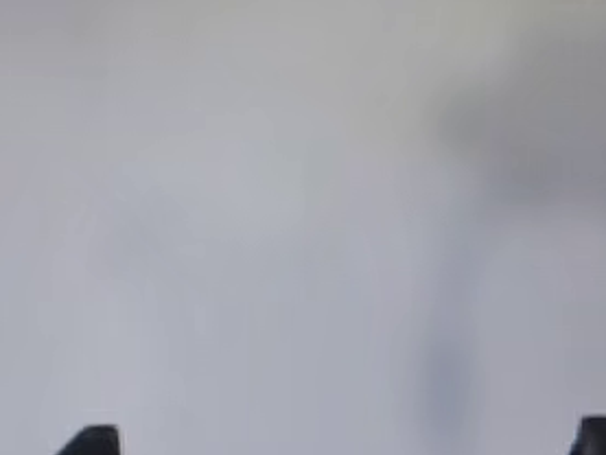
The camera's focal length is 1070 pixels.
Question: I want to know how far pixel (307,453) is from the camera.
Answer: Estimated at 0.416 m.

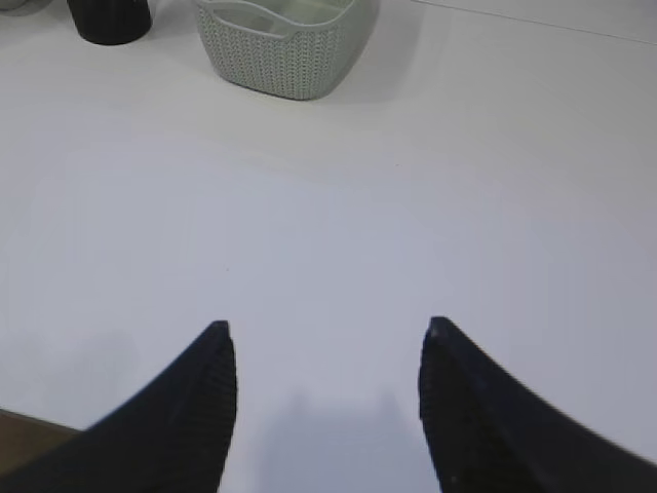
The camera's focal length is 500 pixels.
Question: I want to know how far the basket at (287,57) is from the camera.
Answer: Estimated at 0.455 m.

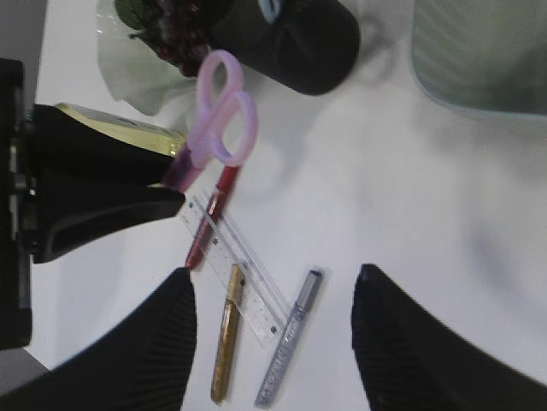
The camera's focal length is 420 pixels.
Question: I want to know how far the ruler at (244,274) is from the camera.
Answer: Estimated at 0.402 m.

